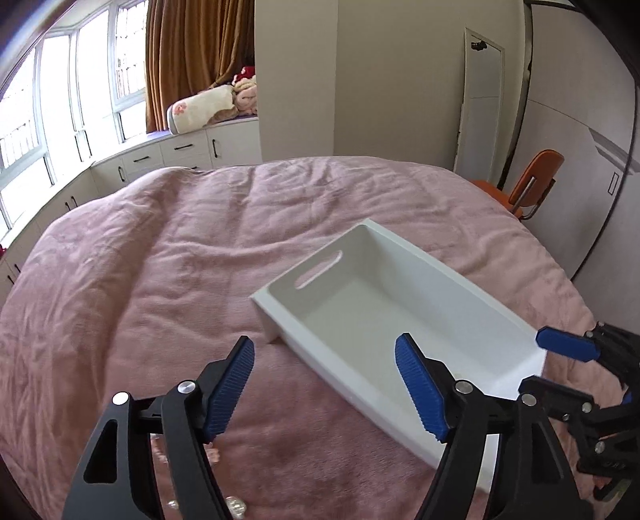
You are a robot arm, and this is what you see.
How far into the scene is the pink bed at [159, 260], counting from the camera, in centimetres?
36.7
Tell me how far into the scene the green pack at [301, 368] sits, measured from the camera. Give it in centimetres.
not in frame
